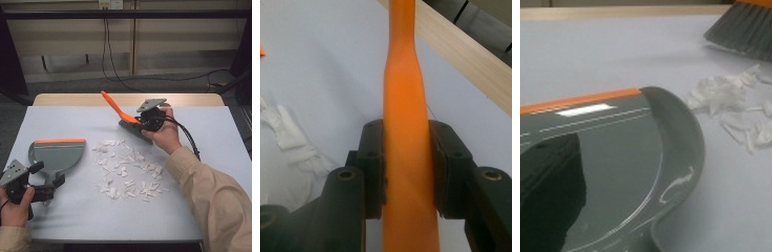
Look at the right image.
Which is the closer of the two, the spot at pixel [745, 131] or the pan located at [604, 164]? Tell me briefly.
The pan located at [604, 164] is nearer the lens.
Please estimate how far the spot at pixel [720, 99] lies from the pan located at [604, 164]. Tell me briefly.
Roughly 5.1in in a straight line.
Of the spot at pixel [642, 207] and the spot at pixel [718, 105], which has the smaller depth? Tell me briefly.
Should be the spot at pixel [642, 207].
